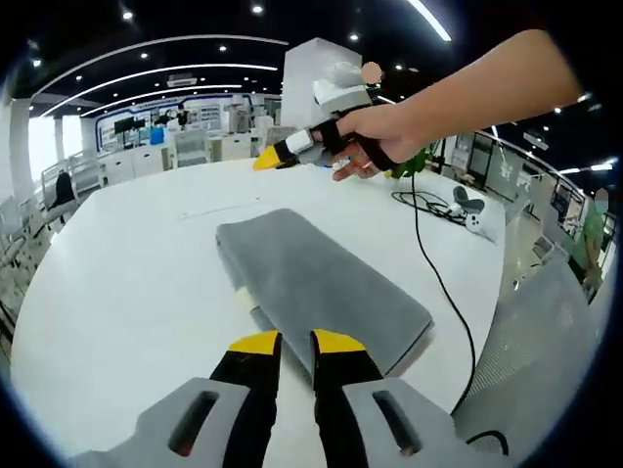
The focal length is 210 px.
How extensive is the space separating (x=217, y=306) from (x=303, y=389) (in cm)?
14.5

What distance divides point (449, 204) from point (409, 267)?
0.632 metres

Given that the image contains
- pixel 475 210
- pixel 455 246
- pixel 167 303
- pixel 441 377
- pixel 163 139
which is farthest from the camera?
pixel 163 139

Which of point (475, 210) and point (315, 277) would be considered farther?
point (475, 210)

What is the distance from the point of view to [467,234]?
515 millimetres

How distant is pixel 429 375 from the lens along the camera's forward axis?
0.167m

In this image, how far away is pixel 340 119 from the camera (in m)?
0.229

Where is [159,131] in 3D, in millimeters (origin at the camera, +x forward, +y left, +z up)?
(2230, 2280, 1570)

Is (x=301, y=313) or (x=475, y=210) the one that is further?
(x=475, y=210)

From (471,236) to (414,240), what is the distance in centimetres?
27.6

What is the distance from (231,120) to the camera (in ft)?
9.486

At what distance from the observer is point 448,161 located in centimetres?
536.4

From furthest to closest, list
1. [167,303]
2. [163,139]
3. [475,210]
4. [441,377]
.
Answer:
[163,139]
[475,210]
[167,303]
[441,377]

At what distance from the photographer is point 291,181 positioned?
0.714m

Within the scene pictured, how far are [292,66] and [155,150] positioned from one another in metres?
2.920

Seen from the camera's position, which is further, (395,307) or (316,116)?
(316,116)

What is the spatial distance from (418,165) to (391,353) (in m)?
0.683

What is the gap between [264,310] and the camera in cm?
22.2

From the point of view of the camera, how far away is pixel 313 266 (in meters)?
0.294

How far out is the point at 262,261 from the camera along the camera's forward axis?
0.295m

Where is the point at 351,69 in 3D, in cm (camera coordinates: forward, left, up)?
(20.4, -5.4, 21.5)

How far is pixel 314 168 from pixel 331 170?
0.078 metres

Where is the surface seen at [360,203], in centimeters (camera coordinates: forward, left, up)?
(60.1, -14.5, 9.2)
